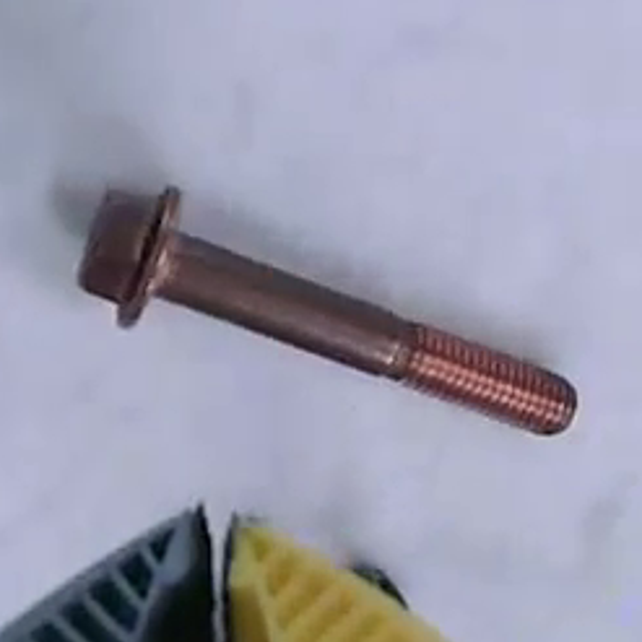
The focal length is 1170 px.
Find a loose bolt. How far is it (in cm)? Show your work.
Pixel: (326, 321)
Opposite edges: (88, 241), (500, 348)
Apparent span = √((500 − 88)² + (348 − 241)²) = 426 px
Real span ≈ 6.5 cm
Distance = focal length × real span ÷ apparent span = 1170 × 6.5 ÷ 426 = 17.9 cm
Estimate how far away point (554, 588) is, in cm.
19.3
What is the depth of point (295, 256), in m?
0.173
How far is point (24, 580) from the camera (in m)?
0.186
